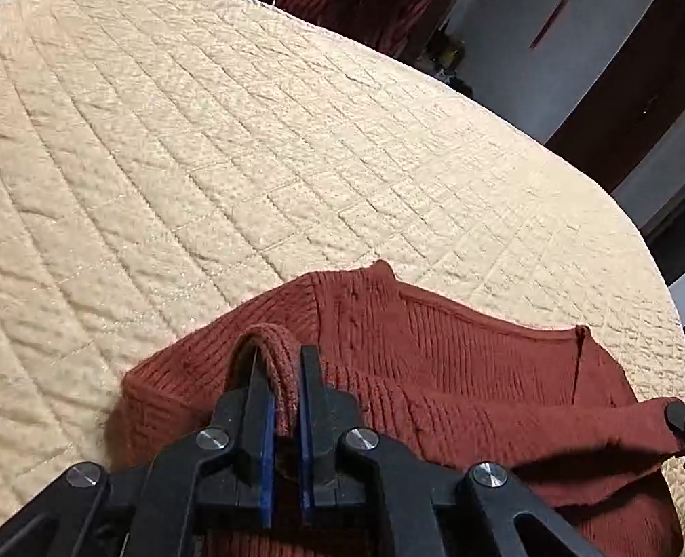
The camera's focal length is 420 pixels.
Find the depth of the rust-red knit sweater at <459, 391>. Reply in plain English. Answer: About 7.8 in.
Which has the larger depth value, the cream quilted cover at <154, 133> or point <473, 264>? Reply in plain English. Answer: I'd go with point <473, 264>.
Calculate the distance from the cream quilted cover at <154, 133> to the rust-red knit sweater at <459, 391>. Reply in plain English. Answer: Roughly 8.5 in in a straight line.
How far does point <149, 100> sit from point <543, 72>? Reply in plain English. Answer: Around 103.1 in, point to point.
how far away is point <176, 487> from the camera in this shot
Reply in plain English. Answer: 2.6 in, roughly.
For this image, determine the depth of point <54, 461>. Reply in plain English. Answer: That's 4.2 in.
